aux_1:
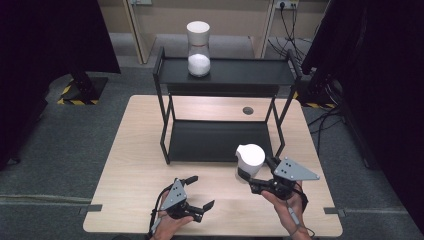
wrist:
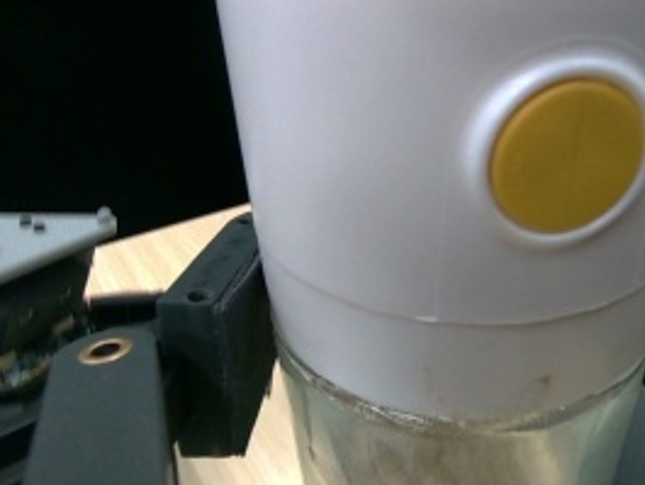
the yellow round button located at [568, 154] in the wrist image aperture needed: 17 mm
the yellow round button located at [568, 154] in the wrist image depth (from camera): 53 mm
